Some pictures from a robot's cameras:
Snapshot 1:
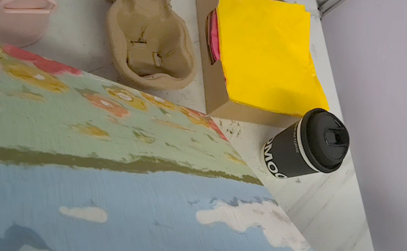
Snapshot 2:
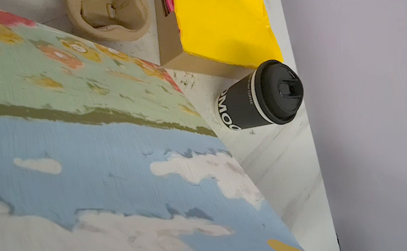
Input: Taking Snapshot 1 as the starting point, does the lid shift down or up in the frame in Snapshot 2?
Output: up
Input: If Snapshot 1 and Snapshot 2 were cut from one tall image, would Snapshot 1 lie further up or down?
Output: up
